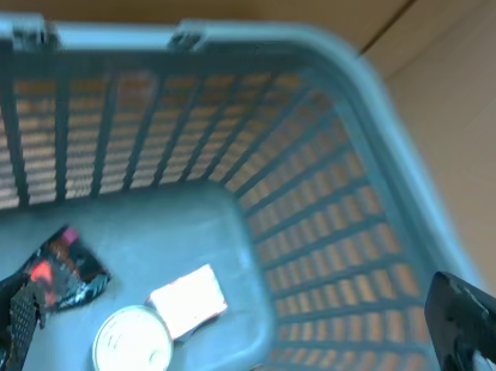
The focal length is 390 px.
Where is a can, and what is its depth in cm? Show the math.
Pixel: (132, 341)
Endpoints: (95, 338), (170, 338)
Apparent span = 170 - 95 = 75 px
Real span: about 7.5 cm
Depth = focal length * real span / apparent span = 390 * 7.5 / 75 = 39.0 cm
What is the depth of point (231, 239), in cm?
50.7
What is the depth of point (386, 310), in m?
0.338
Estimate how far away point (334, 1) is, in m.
0.504
